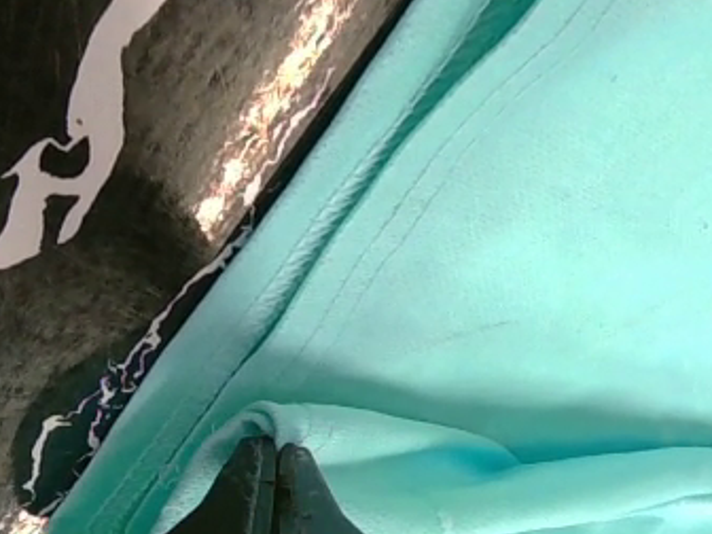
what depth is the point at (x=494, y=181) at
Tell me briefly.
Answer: Looks like 154 millimetres.
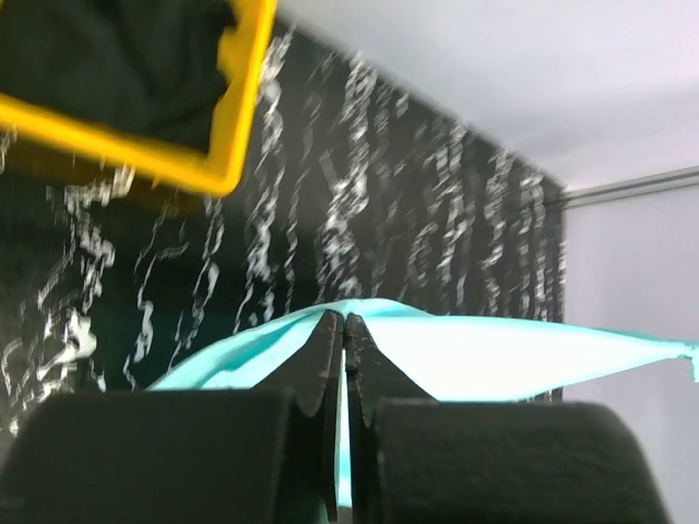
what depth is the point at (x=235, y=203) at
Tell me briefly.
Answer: Looks like 469 millimetres.
